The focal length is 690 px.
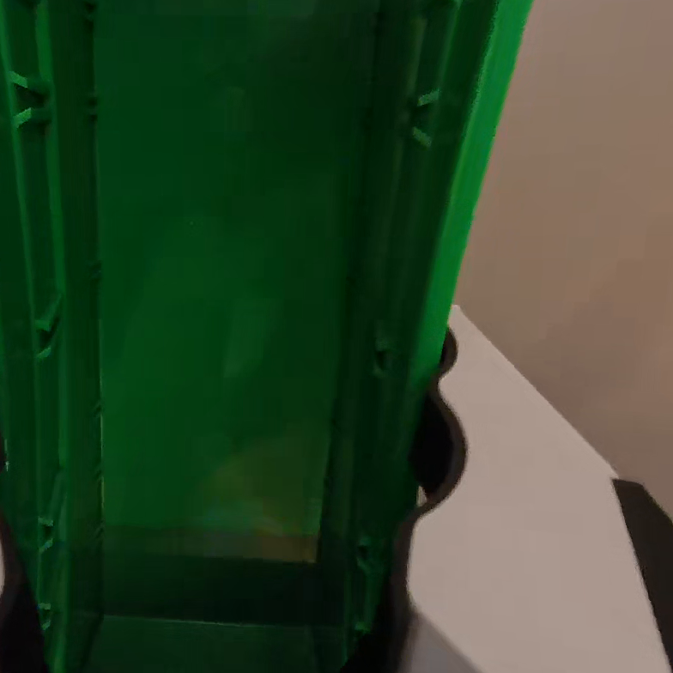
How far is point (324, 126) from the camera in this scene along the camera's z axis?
7.14 inches

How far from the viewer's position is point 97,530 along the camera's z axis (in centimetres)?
20.0

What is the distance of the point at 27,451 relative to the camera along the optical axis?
0.440ft

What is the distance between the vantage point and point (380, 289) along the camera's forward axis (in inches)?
6.05

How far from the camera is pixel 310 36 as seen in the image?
174 millimetres

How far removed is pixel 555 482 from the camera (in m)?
0.094

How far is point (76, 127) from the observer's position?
156 millimetres

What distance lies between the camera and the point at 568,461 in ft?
0.321

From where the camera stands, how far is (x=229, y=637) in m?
0.215

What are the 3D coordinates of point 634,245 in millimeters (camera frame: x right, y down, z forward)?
(93, -28, 252)
